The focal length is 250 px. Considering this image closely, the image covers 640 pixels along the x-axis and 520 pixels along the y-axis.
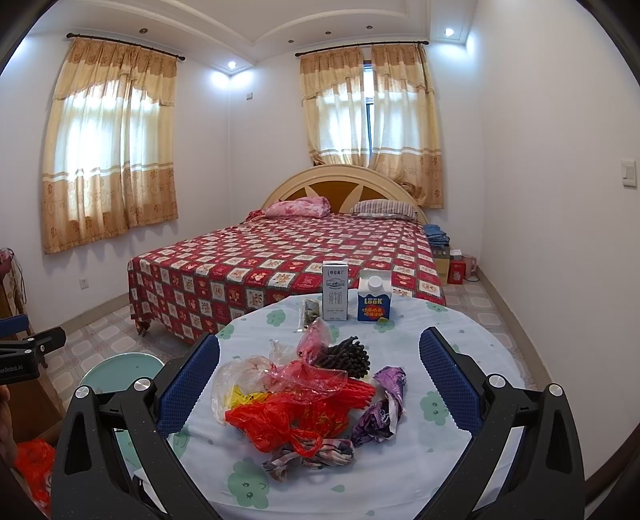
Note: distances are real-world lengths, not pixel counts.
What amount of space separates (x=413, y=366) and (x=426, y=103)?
2675mm

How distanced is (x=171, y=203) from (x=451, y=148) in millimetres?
2999

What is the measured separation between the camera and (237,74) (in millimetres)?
2671

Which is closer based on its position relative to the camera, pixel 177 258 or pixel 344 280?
pixel 344 280

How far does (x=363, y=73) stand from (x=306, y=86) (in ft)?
2.27

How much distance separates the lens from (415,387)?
0.33 m

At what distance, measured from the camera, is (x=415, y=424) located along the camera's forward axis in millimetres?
257

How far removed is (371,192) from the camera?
252.8 cm

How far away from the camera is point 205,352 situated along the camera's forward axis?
92 mm

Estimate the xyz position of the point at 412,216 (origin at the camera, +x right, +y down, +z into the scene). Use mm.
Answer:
(864, -419, 2086)

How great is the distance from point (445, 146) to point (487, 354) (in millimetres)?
2476

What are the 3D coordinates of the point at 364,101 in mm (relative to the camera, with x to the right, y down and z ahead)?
(530, -1790, 2279)

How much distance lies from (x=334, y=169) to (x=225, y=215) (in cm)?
155.5

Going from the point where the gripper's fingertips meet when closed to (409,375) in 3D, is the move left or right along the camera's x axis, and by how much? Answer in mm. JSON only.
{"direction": "right", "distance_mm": 150}

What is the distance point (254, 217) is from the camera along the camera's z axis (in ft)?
8.32

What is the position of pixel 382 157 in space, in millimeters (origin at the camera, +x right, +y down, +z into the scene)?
(709, -1129, 2430)

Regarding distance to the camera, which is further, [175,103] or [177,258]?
[175,103]

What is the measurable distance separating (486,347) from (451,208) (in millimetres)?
2327

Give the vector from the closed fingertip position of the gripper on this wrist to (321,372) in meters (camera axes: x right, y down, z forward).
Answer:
(0.004, 0.083, 0.121)

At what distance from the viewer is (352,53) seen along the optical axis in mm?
2095

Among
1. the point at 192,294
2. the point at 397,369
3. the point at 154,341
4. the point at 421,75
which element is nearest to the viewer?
the point at 397,369

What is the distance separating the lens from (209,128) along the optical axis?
8.575 ft

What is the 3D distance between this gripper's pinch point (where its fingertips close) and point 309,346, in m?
0.18

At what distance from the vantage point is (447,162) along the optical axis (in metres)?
2.17

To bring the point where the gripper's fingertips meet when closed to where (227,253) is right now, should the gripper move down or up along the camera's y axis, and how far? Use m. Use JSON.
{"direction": "up", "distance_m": 0.086}

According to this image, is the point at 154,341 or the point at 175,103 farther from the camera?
the point at 175,103

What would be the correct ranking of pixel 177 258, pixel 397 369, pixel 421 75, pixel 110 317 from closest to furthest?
1. pixel 397 369
2. pixel 177 258
3. pixel 110 317
4. pixel 421 75
